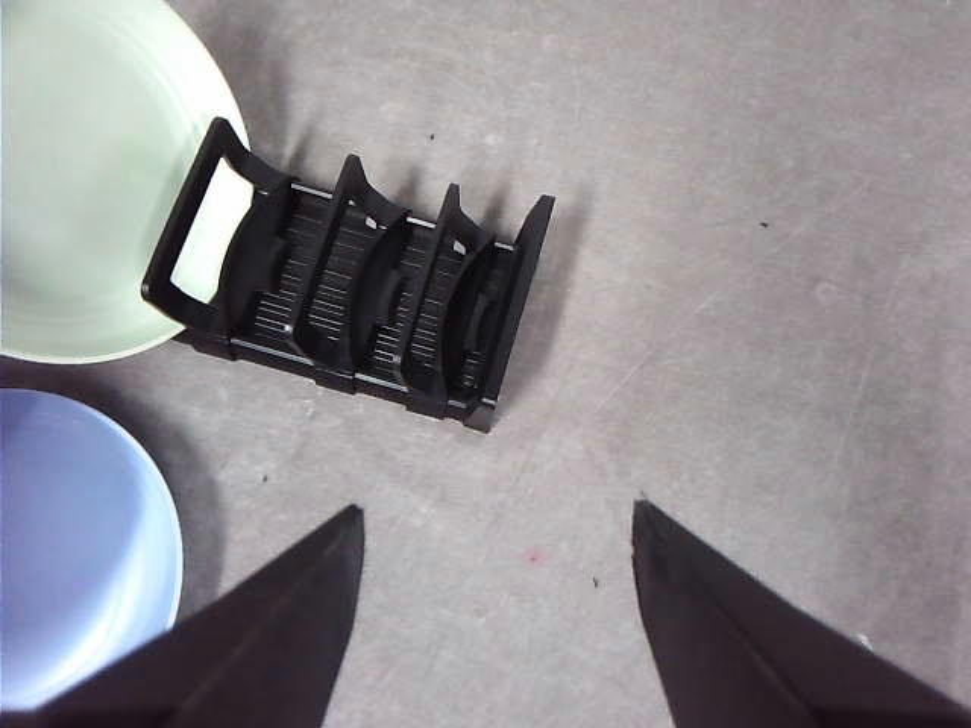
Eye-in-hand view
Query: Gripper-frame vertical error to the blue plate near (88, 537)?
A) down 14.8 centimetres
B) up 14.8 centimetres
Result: A
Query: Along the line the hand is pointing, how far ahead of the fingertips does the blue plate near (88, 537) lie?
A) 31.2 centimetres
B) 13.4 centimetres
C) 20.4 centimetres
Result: C
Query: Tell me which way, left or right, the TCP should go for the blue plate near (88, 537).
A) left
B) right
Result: A
